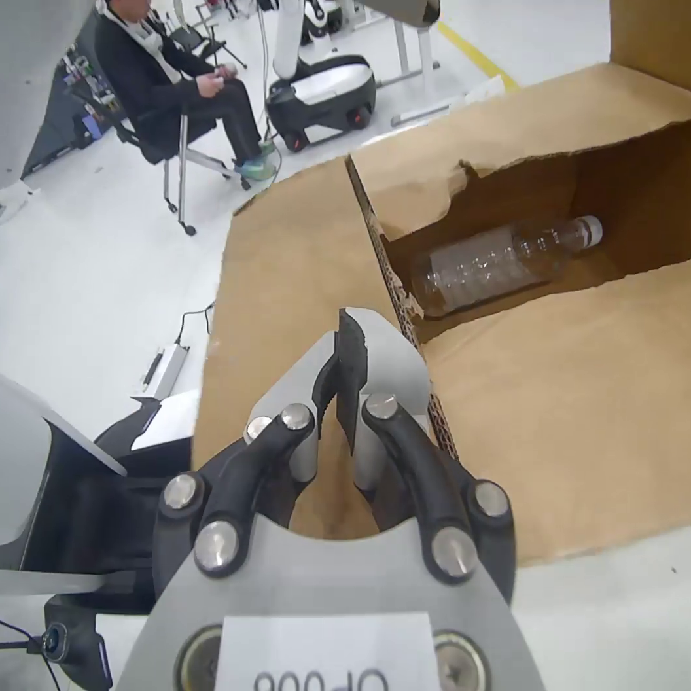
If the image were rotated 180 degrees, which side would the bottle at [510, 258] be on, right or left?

left

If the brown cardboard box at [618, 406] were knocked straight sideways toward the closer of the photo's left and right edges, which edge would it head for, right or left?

right

